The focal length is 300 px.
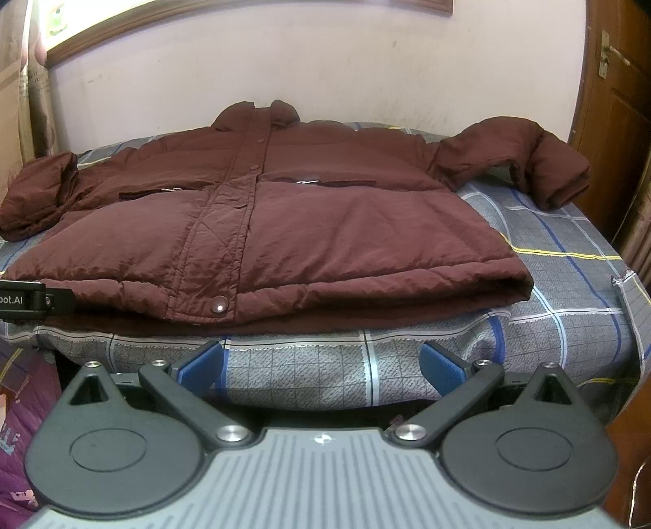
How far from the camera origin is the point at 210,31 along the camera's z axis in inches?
20.70

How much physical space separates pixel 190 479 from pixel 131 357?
0.719 ft

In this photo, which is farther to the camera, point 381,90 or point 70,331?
point 381,90

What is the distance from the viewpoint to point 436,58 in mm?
600

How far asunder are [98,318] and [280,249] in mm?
180

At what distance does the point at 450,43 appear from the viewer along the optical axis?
571 mm

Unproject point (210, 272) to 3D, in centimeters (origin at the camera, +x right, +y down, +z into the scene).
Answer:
(-9.1, -0.4, 22.0)

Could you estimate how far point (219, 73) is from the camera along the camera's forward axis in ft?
1.973

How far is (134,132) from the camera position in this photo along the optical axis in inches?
26.27

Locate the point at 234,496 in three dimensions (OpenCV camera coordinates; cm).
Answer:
(-1.5, 3.5, 3.8)

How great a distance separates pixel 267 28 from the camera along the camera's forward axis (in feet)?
1.770

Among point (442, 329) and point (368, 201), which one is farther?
point (368, 201)

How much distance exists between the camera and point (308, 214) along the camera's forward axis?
260 millimetres

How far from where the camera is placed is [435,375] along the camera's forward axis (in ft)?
0.353

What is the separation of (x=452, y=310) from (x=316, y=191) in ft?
0.591

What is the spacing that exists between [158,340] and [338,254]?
15.9cm

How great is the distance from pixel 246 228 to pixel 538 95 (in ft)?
3.074

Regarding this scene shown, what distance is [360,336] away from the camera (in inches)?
8.17

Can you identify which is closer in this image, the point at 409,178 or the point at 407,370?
the point at 407,370

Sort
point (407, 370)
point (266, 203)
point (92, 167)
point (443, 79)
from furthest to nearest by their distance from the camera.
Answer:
1. point (443, 79)
2. point (92, 167)
3. point (266, 203)
4. point (407, 370)

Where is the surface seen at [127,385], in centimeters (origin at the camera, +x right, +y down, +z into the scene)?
(-6.1, 3.3, 7.3)

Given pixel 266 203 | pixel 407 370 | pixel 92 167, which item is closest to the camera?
pixel 407 370

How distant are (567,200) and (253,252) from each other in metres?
0.475
